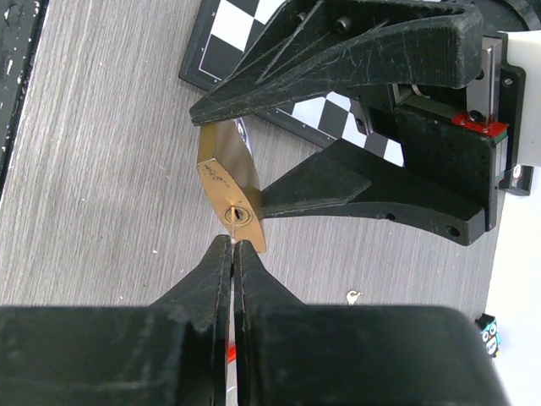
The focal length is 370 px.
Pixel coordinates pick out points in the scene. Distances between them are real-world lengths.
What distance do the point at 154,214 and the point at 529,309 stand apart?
607 mm

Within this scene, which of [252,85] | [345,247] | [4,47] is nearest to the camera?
[252,85]

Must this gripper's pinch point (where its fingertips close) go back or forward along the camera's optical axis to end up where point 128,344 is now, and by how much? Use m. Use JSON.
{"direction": "back", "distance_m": 0.117}

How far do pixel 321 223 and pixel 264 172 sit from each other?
3.90 inches

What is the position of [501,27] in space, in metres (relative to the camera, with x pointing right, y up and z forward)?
(0.097, 0.074, 0.162)

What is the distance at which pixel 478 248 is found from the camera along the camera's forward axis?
0.615 meters

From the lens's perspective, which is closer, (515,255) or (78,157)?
(78,157)

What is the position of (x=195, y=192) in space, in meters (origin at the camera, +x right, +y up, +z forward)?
(-0.073, 0.010, 0.348)

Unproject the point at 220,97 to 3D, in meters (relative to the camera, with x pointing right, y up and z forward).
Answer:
(-0.024, 0.050, 0.173)

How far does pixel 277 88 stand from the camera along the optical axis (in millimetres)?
156

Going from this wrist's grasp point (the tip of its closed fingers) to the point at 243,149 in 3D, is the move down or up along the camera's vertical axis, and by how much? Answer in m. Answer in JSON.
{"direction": "up", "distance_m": 0.046}

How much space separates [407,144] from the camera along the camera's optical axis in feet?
0.623

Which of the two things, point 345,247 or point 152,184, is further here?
point 345,247

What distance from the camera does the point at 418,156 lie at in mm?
188

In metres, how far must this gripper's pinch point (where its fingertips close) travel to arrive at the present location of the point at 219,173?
0.033

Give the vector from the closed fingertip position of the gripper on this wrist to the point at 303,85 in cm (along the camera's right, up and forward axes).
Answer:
(2.9, 6.6, 0.5)

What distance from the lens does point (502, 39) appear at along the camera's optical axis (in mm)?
131

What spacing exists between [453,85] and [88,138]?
272mm

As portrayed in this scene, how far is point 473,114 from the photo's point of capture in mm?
154

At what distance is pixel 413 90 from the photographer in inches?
7.03

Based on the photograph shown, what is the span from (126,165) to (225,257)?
0.231 metres

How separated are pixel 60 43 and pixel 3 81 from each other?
5.3 centimetres

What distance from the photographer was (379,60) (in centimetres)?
13.5

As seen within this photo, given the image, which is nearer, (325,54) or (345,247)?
(325,54)

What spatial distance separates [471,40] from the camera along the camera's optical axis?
0.383ft

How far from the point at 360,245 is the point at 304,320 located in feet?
1.485

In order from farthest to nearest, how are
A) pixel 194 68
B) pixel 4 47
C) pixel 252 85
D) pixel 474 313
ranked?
1. pixel 474 313
2. pixel 194 68
3. pixel 4 47
4. pixel 252 85
